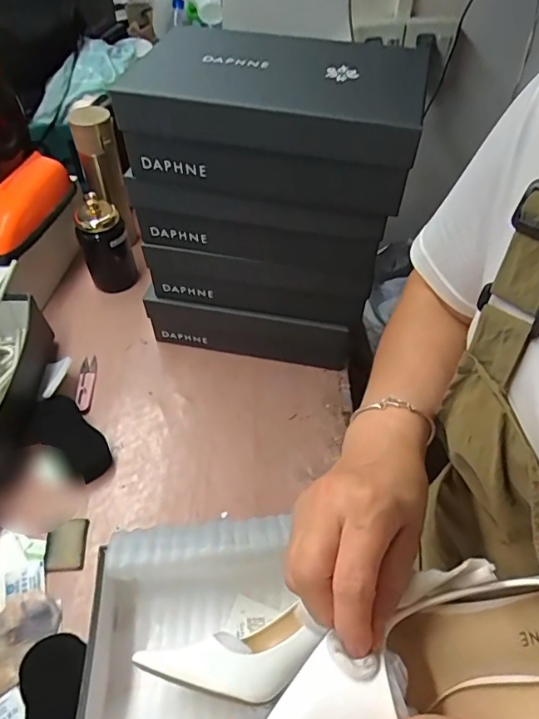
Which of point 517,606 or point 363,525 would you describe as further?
point 517,606

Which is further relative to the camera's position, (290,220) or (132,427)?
(132,427)

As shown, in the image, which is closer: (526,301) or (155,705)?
(526,301)

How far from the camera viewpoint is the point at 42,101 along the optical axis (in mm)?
916

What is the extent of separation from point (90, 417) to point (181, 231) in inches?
11.64

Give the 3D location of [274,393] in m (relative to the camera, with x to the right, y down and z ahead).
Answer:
(0.008, 0.049, 0.721)

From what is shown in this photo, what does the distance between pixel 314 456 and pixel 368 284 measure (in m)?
0.237

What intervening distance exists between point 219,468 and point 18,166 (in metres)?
0.565

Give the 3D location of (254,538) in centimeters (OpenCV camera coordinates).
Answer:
(-1.5, 18.4, 50.7)

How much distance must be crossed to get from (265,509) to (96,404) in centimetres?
28.9

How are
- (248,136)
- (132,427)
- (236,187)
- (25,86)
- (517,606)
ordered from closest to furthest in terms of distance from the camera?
1. (517,606)
2. (248,136)
3. (236,187)
4. (132,427)
5. (25,86)

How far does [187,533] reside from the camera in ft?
1.707

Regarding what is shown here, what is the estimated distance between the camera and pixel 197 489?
629 millimetres

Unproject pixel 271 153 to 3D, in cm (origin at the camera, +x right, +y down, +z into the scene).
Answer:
(0.2, -20.3, 48.6)

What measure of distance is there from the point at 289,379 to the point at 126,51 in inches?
32.45

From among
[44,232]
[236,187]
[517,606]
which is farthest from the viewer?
[44,232]

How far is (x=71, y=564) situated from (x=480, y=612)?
46.3 centimetres

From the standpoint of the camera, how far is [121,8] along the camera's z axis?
1642mm

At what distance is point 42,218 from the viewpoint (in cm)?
79.1

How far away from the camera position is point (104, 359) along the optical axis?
76.3cm

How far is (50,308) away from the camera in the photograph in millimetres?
801

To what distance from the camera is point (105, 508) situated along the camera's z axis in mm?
616

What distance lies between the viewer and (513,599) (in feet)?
0.963
